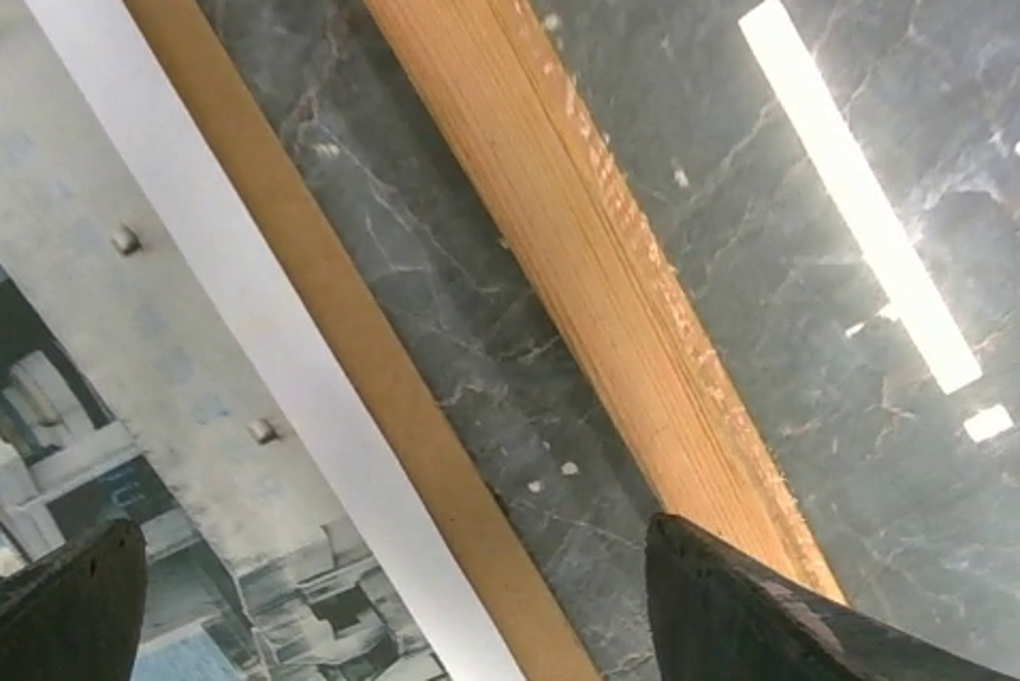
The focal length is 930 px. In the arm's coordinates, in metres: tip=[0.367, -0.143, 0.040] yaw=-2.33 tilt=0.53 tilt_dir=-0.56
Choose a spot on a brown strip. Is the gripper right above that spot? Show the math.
Brown strip: pixel (278, 199)
Spot straight below the gripper: (406, 472)
Gap right in the image ~ -0.021 m
Gap up in the image ~ 0.050 m
Image right, in the arm's axes = (cos(yaw), sin(yaw)) = (cos(-2.33), sin(-2.33)) = (-0.688, -0.725)
Image up, in the arm's axes = (-sin(yaw), cos(yaw)) = (0.725, -0.688)
Move = gap right * image right + gap up * image up = -0.021 * (-0.688, -0.725) + 0.050 * (0.725, -0.688) = (0.051, -0.019) m
New position = tip + move = (0.367, -0.143) + (0.051, -0.019) = (0.418, -0.162) m
Length of the move = sqrt(0.051**2 + (-0.019)**2) = 0.054 m
Lined up (within 0.02 m)? 0.054 >= 0.02, so no
